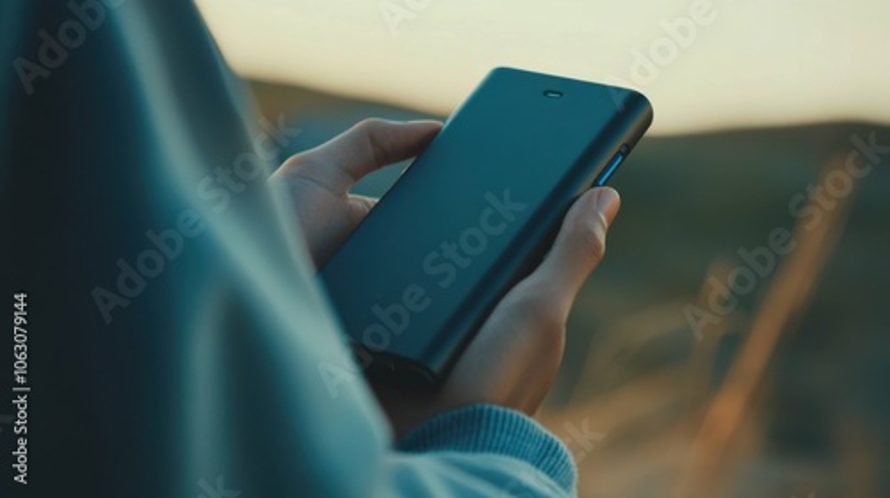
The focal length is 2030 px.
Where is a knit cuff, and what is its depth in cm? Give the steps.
Position in the image: (495, 440)
Endpoints: (417, 427), (570, 456)
Size in pixels = sqrt((570 - 417)**2 + (456 - 427)**2) = 156 px
Actual size ~ 7.5 cm
Distance from the camera = focal length * actual size / size in pixels = 2030 * 7.5 / 156 = 97.6 cm
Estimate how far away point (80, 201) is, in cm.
78.4
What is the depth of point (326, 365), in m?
0.83
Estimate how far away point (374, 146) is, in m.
1.32
